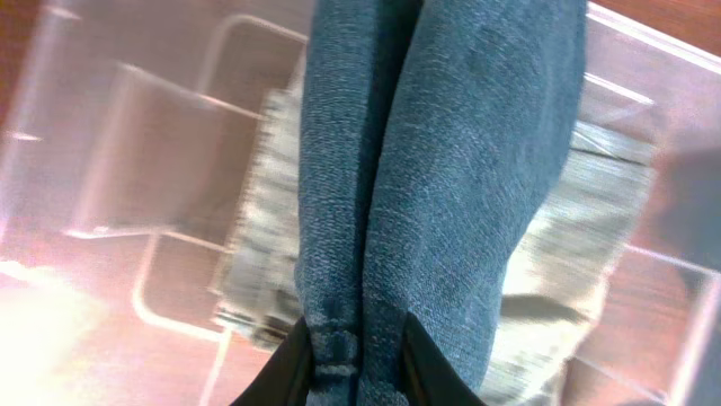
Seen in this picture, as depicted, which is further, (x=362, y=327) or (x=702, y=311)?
(x=702, y=311)

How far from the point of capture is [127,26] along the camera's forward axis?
27.5cm

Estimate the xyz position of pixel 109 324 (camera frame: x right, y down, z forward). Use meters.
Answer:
(-0.198, 0.094, 0.283)

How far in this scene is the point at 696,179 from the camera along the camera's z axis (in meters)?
0.325

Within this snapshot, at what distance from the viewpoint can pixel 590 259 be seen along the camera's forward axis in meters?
0.291

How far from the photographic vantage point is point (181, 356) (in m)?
0.289

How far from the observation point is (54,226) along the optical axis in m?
0.276

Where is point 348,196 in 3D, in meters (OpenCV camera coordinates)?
(-0.004, -0.002, 0.097)

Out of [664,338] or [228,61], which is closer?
[228,61]

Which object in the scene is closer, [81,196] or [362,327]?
[362,327]

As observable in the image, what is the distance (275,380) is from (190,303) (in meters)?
0.261

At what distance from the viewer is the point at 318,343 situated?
8.3cm

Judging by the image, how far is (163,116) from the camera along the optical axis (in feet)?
0.919

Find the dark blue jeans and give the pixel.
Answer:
(452, 169)

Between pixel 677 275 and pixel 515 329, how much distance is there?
0.182 metres

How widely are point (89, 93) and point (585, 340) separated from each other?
457mm

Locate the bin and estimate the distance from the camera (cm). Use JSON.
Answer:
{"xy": [169, 259], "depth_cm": 28.5}

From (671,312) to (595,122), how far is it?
0.189 metres

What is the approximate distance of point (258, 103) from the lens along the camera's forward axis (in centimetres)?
28.6
